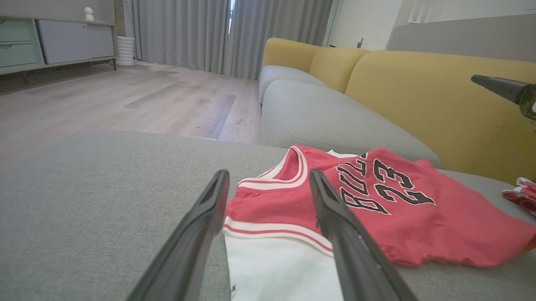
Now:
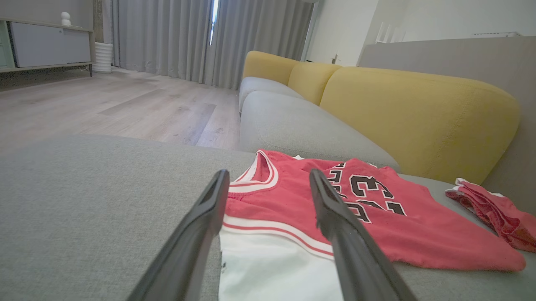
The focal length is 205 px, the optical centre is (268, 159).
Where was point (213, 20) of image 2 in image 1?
[231, 7]
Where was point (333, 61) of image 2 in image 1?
[359, 45]
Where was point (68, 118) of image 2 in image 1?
[96, 113]
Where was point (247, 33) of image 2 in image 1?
[266, 19]
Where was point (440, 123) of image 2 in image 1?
[490, 112]
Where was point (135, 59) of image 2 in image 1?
[156, 52]
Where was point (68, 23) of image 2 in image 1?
[92, 18]
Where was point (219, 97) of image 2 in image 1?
[239, 87]
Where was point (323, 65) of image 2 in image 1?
[348, 50]
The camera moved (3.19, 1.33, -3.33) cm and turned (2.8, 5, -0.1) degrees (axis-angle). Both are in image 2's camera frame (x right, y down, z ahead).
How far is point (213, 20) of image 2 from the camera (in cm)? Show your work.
Match in image 1: (231, 7)
Lens distortion: small
Without the rotation = (231, 7) rotated by (-2.8, -5, 0.1) degrees = (214, 19)
Shift in x = 214 − 213 = 1 px, too small to triangulate
Estimated depth ≈ 310.0 cm
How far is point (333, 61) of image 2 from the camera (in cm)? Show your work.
Match in image 1: (359, 45)
Lens distortion: small
Without the rotation = (359, 45) rotated by (-2.8, -5, 0.1) degrees = (337, 61)
Shift in x = 337 − 333 = 4 px, too small to triangulate
Estimated depth ≈ 224.3 cm
